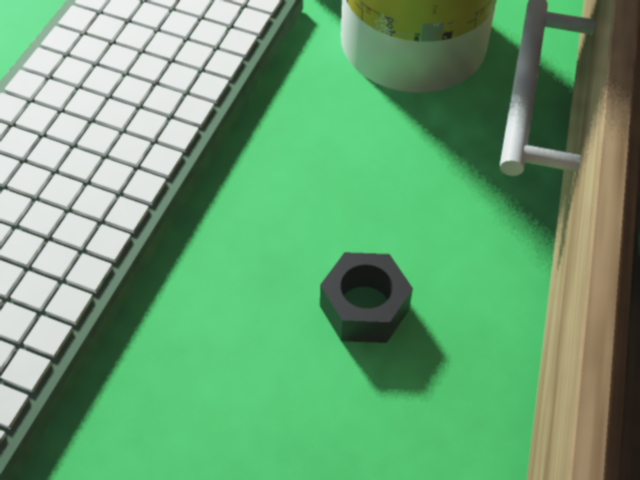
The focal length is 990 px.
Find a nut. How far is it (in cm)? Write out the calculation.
Location: (373, 277)
Edge pixels: (320, 295), (410, 299)
Size in pixels = √((410 − 320)² + (299 − 295)²) = 90 px
Real size ≈ 4.3 cm
Distance = focal length × real size / size in pixels = 990 × 4.3 / 90 = 47.3 cm
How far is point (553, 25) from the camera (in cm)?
51.1
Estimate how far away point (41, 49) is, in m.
0.56
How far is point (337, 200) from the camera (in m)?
0.53
